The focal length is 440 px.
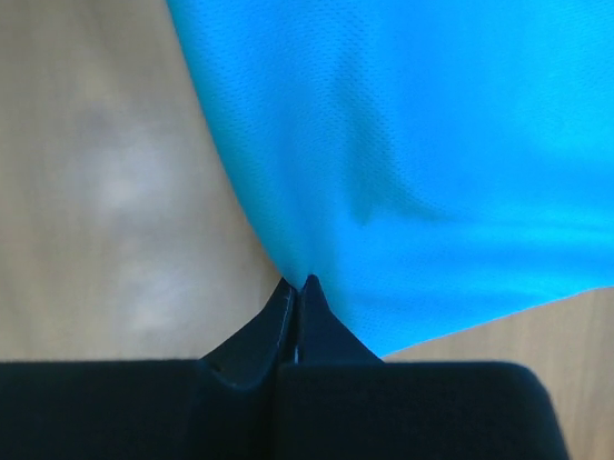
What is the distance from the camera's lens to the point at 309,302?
117 mm

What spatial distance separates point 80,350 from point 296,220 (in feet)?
0.342

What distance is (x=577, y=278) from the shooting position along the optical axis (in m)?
0.177

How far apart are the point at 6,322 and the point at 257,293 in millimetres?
97

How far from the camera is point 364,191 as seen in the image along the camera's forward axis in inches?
6.12

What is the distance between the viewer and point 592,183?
0.161 m

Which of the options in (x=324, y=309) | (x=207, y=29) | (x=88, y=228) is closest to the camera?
(x=324, y=309)

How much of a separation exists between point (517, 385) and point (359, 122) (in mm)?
123

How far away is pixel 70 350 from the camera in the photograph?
0.176m

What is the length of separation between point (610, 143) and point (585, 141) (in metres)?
0.010

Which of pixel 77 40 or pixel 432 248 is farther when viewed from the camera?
pixel 432 248

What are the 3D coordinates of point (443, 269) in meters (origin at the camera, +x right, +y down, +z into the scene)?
(0.053, 0.015, 0.167)

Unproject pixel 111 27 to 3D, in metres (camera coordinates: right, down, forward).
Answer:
(-0.062, -0.064, 0.139)

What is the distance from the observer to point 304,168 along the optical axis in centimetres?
15.0

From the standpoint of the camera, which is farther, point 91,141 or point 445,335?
point 445,335

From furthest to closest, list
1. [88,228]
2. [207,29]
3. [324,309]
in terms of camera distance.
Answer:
[88,228] > [207,29] > [324,309]

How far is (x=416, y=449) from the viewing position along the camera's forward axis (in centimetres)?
2.9

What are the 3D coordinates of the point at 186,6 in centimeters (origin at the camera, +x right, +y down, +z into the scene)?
(-3.6, -6.8, 13.2)

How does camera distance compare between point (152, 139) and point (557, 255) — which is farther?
point (557, 255)

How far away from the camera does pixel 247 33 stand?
0.136 m

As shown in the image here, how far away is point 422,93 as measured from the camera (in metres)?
0.144

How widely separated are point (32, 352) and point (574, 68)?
230 millimetres

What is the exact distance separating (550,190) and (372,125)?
7.3 centimetres
